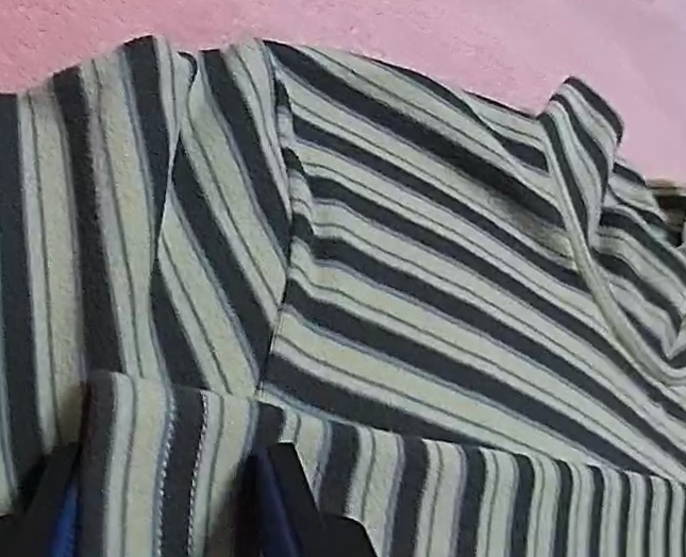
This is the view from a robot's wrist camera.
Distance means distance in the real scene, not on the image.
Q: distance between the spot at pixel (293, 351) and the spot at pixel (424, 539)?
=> 5.3 centimeters.
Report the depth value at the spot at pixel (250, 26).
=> 19.1 centimeters.
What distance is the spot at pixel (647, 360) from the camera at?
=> 24.2 centimeters.
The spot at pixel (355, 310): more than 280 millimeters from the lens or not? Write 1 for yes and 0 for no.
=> 0
